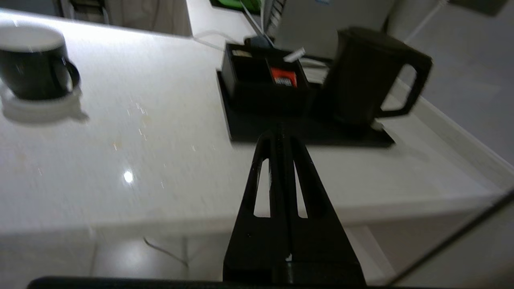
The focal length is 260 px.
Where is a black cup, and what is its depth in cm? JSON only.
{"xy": [33, 66], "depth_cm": 34.9}
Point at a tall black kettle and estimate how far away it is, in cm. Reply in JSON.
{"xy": [368, 76], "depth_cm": 46.4}
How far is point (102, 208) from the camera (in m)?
0.295
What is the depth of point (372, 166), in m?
0.474
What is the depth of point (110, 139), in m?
0.378
